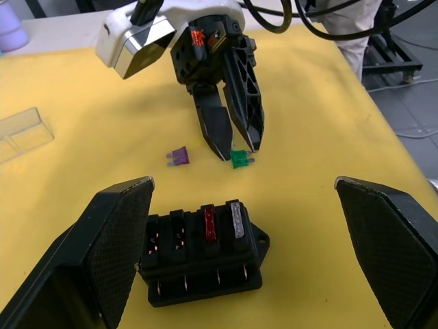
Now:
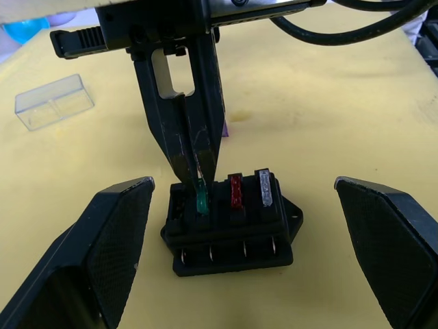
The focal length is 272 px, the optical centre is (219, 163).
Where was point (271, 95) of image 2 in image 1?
hidden
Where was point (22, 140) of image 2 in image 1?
out of view
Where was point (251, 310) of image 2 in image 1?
out of view
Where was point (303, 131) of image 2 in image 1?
[260, 154]
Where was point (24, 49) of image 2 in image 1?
out of view
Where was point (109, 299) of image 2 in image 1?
on the gripper
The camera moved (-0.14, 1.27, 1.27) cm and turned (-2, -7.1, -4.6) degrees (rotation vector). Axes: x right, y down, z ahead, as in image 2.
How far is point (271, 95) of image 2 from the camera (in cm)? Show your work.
Same point in image 1: hidden, so can't triangulate
Depth ≈ 24.2 cm
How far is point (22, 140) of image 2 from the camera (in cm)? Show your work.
Same point in image 1: out of view, so can't triangulate
Depth ≈ 26.1 cm
